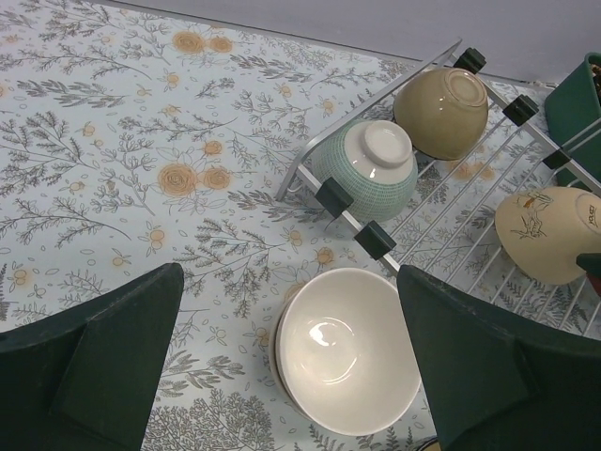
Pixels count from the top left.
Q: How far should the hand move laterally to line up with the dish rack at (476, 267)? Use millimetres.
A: Right: 217mm
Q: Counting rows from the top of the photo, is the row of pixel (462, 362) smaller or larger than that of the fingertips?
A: Larger
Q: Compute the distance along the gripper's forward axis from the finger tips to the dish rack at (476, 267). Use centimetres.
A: 16.1cm
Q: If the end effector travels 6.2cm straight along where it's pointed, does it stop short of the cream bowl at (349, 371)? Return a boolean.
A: False
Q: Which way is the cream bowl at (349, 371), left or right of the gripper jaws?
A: Right
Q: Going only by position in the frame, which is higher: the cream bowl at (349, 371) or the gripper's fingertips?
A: The gripper's fingertips
